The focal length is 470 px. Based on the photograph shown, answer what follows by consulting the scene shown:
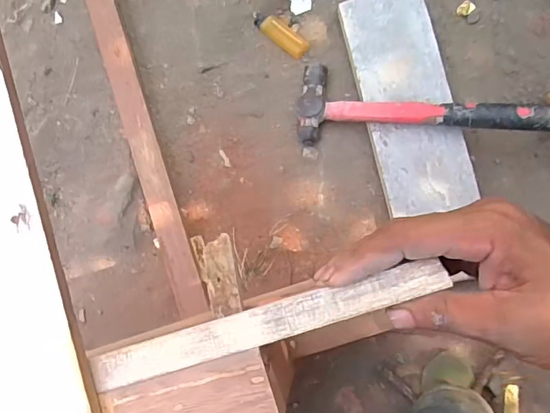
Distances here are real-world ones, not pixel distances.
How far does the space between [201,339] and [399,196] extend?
13.54 inches

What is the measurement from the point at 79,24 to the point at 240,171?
11.64 inches

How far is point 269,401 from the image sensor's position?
25.8cm

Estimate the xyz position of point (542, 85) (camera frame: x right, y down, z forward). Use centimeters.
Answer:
(31.1, -14.1, 57.1)

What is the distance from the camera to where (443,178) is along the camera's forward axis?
52.9 centimetres

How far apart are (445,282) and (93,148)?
0.486 metres

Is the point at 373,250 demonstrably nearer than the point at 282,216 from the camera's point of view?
Yes

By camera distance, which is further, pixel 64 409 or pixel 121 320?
pixel 121 320

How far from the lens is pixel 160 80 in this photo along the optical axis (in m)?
0.593

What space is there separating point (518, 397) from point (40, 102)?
2.213 feet

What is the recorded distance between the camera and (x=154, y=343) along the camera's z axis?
26.4 centimetres

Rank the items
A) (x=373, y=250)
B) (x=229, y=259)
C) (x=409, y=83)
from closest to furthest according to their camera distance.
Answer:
1. (x=373, y=250)
2. (x=229, y=259)
3. (x=409, y=83)

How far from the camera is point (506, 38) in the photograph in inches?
22.59

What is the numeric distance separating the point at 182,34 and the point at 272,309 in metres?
0.445

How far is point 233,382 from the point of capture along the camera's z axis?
0.260 m

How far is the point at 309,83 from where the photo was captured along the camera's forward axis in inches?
22.14

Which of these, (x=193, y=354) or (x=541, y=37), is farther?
(x=541, y=37)

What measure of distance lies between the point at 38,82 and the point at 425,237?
551 mm

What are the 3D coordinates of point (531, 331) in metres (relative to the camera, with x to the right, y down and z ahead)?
(0.118, 0.058, 0.225)

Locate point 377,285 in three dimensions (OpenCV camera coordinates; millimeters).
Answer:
(55, 43, 258)

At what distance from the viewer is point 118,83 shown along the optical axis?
0.572 m

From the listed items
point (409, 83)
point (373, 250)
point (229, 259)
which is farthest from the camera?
point (409, 83)

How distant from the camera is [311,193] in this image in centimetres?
56.7
